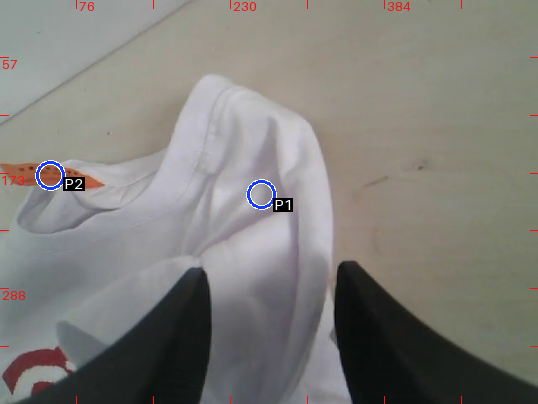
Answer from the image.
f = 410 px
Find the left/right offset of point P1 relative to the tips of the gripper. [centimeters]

left 0.4

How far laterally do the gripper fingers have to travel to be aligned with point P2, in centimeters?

left 11.1

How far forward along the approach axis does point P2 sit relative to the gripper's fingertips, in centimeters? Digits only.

10.2

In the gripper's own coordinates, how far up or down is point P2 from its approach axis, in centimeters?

up 0.4

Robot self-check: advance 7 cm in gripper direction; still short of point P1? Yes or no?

no

